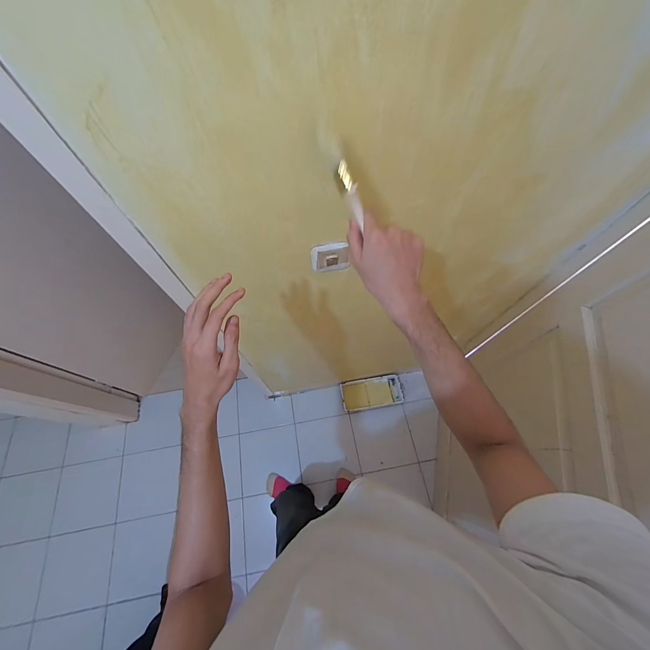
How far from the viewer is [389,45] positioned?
0.972 feet

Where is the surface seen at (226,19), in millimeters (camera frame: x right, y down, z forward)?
(-90, -277, 261)

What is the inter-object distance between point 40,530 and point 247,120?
76.43 inches

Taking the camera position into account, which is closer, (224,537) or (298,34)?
(298,34)

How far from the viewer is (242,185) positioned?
1.331 feet

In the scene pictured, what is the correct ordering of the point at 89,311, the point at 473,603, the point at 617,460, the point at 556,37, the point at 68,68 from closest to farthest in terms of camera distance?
the point at 473,603, the point at 68,68, the point at 556,37, the point at 617,460, the point at 89,311

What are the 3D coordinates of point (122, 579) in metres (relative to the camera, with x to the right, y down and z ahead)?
(-0.881, 1.108, 1.252)

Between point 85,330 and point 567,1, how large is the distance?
5.243ft

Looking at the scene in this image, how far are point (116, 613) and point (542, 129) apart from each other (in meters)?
2.064

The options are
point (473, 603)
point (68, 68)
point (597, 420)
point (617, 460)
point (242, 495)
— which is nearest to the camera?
point (473, 603)

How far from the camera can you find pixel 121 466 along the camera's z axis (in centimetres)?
139.2

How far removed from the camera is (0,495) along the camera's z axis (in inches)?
52.48

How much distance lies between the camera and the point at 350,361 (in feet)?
4.670

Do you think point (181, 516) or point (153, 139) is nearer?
point (153, 139)

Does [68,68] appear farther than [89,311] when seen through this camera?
No

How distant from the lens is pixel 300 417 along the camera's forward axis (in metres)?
1.475

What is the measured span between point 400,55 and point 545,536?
47.0 centimetres

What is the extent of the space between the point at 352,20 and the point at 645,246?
2.282 ft

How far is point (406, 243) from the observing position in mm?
344

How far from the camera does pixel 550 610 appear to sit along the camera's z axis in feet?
0.594

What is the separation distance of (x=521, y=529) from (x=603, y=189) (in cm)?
65.9

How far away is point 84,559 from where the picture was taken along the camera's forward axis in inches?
49.82

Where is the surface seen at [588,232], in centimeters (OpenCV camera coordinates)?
(60.6, -21.3, 65.9)
